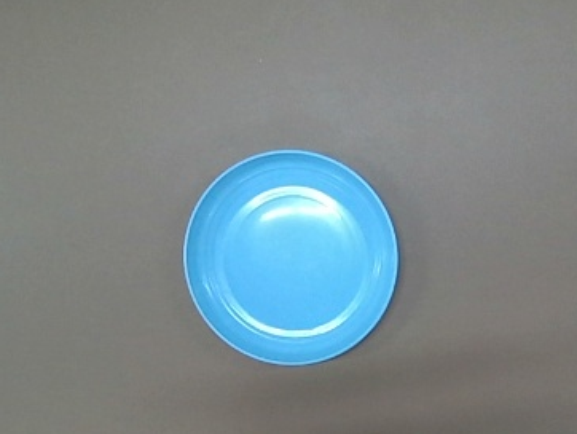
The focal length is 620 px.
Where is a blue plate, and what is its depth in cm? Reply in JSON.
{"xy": [289, 256], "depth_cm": 58.6}
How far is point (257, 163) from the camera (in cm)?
56.2
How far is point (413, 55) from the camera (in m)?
0.561
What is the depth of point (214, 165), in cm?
58.0
